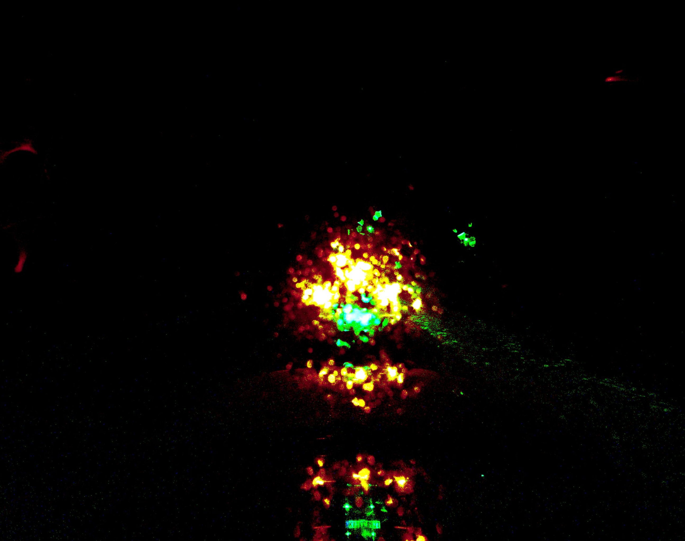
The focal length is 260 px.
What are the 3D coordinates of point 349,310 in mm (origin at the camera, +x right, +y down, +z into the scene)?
(46, 808, 5011)

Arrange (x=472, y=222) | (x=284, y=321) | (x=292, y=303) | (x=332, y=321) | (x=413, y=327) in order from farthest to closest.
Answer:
(x=472, y=222), (x=292, y=303), (x=284, y=321), (x=413, y=327), (x=332, y=321)

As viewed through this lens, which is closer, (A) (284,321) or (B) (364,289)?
(B) (364,289)

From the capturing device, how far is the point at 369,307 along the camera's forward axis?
499 centimetres

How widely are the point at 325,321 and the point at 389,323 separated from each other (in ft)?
4.11

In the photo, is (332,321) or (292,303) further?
(292,303)

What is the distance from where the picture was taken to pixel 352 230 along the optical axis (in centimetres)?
5007

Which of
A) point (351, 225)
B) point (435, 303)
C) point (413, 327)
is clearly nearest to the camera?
point (413, 327)

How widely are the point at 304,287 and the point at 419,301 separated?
136ft

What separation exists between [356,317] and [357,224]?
4571 cm

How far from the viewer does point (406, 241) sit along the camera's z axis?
1040 inches

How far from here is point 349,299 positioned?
16.5 feet

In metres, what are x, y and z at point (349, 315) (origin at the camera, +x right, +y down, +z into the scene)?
(0.04, 0.87, 4.93)

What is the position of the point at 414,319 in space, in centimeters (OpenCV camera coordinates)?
(188, 140, 720)

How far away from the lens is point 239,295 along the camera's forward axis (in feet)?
56.0

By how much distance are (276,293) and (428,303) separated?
11909mm

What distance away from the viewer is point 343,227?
50.5 meters

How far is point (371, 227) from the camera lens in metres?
49.4

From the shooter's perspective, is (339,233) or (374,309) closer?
(374,309)

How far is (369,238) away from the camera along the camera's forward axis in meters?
49.4

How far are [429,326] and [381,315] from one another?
2032 mm

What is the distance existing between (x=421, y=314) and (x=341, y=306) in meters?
3.79

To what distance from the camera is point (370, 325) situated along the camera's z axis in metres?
4.91
